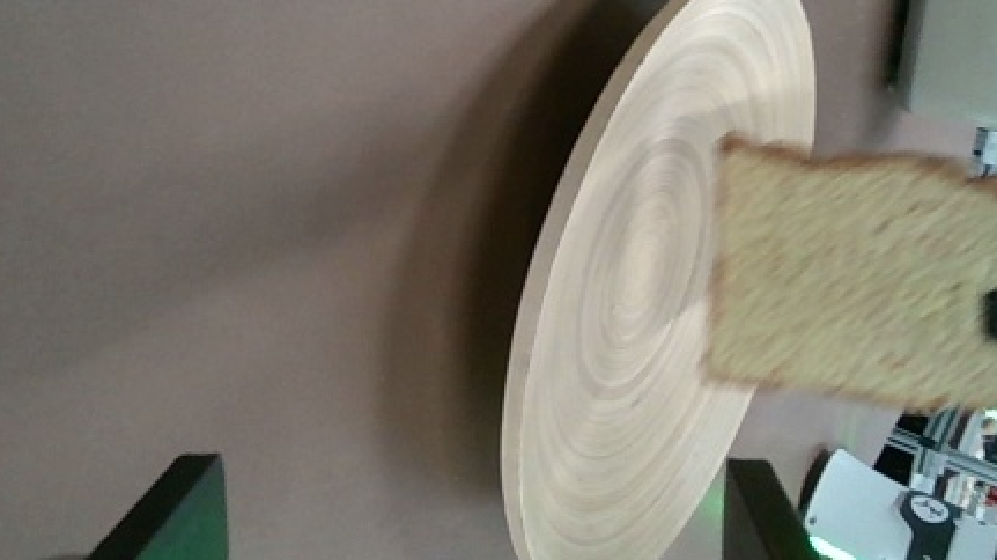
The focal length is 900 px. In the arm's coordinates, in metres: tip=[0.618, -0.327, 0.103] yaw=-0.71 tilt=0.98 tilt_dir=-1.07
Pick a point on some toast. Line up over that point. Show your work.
Toast: pixel (861, 281)
Going straight down, the gripper lands at: (134, 339)
Error right in the image ≈ 0.270 m
Error up in the image ≈ -0.075 m (measured parallel to the ground, though from here the point appears above the landing spot)
Image right, in the arm's axes = (cos(yaw), sin(yaw)) = (cos(-0.71), sin(-0.71)) = (0.758, -0.652)
Image up, in the arm's axes = (-sin(yaw), cos(yaw)) = (0.652, 0.758)
Move = error right × image right + error up × image up = 0.270 × (0.758, -0.652) + (-0.075) × (0.652, 0.758) = (0.156, -0.233) m
Goal = tip + move = (0.618, -0.327) + (0.156, -0.233) = (0.774, -0.560) m
Length of the move = √(0.156² + (-0.233)²) = 0.280 m
Lined up before moving (within 0.02 m)? 0.280 ≥ 0.02, so no
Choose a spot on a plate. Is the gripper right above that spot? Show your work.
Plate: pixel (639, 329)
Going straight down, the gripper lands at: (134, 339)
Error right in the image ≈ 0.248 m
Error up in the image ≈ -0.121 m
Image right, in the arm's axes = (cos(yaw), sin(yaw)) = (cos(-0.71), sin(-0.71)) = (0.758, -0.652)
Image up, in the arm's axes = (-sin(yaw), cos(yaw)) = (0.652, 0.758)
Move = error right × image right + error up × image up = 0.248 × (0.758, -0.652) + (-0.121) × (0.652, 0.758) = (0.109, -0.253) m
Goal = tip + move = (0.618, -0.327) + (0.109, -0.253) = (0.727, -0.580) m
Length of the move = √(0.109² + (-0.253)²) = 0.275 m
Lined up (within 0.02 m)? 0.275 ≥ 0.02, so no
